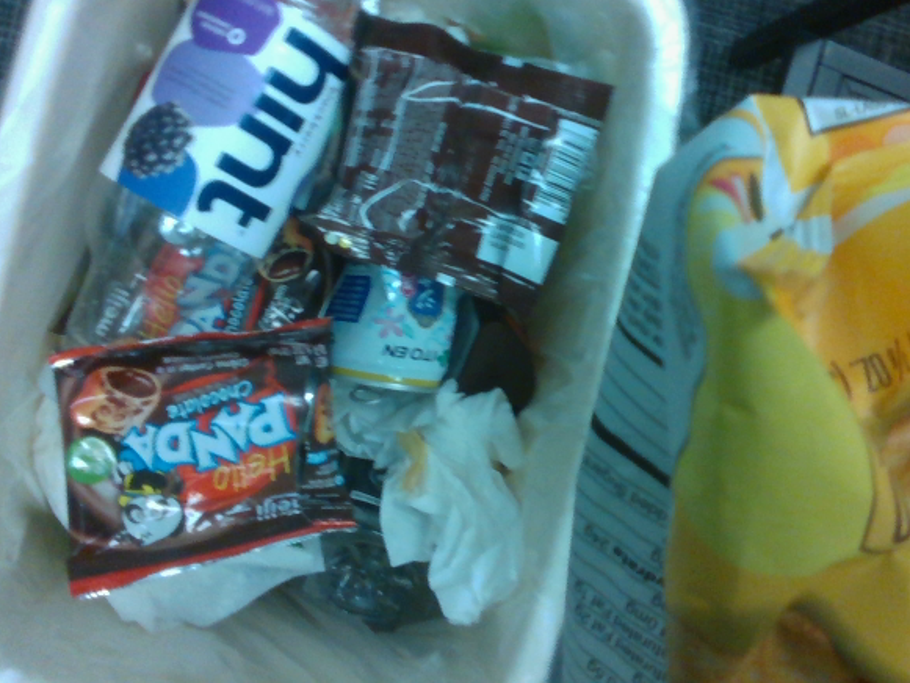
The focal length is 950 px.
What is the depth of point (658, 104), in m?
0.332
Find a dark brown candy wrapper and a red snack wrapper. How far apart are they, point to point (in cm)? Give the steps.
Dark brown candy wrapper: at (469, 149), depth ≈ 36.0 cm
Red snack wrapper: at (199, 440), depth ≈ 34.0 cm
Difference across the image ≈ 14.4 cm
Depth difference = 36.0 − 34.0 = 2.0 cm
Distance = √(difference across the image² + depth difference²) = √(14.4² + 2.0²) = 14.5 cm
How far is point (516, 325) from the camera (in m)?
0.393
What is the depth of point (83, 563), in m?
0.318
